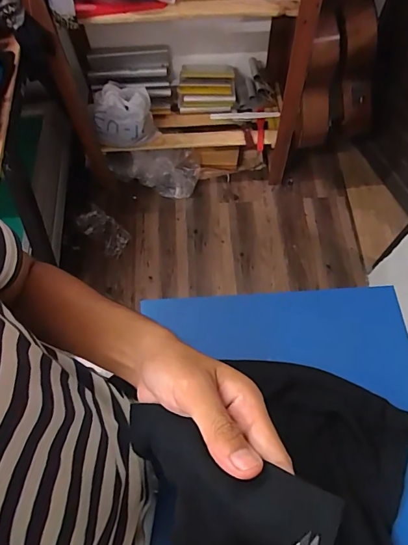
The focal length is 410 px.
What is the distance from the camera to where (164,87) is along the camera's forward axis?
5.506 feet

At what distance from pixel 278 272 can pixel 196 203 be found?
1.574ft

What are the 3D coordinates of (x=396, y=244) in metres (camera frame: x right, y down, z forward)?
(0.668, -0.098, 1.412)

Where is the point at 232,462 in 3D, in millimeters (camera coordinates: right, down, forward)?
(15, 100, 215)

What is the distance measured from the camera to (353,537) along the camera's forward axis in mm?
575

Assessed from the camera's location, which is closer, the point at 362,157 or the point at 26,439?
the point at 26,439

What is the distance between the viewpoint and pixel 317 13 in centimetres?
116.8

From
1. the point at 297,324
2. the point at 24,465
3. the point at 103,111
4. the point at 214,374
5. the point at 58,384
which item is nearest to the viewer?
the point at 214,374

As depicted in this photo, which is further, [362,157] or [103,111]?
[362,157]

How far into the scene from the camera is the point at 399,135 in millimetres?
1618

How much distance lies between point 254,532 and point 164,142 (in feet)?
5.179

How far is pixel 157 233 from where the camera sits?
5.775ft

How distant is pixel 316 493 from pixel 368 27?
1.382m

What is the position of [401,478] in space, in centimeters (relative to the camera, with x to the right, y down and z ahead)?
(30.1, 31.3, 61.9)

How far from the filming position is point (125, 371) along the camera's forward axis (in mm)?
323

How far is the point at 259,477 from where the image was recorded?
21.4 cm

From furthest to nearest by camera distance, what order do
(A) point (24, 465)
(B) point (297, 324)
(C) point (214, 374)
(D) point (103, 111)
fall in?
1. (D) point (103, 111)
2. (B) point (297, 324)
3. (A) point (24, 465)
4. (C) point (214, 374)

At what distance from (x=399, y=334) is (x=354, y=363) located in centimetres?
9.8

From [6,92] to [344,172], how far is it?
1430 millimetres

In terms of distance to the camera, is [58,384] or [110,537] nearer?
[58,384]

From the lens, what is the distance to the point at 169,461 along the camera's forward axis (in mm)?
248

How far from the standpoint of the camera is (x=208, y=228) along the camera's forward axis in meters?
1.771

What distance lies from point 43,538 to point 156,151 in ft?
4.999
